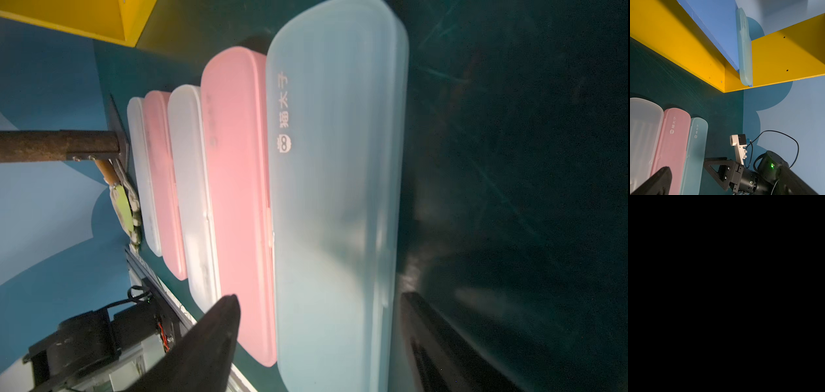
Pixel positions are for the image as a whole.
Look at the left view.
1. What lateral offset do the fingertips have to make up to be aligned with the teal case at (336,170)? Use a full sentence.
The lateral move that lines the hand up with the teal case at (336,170) is 0.9 cm right.
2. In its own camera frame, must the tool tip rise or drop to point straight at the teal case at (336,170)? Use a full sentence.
To point straight at the teal case at (336,170), the robot's hand shifts in its camera picture up.
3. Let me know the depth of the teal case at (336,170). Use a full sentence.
The camera is separated from the teal case at (336,170) by 10.0 cm.
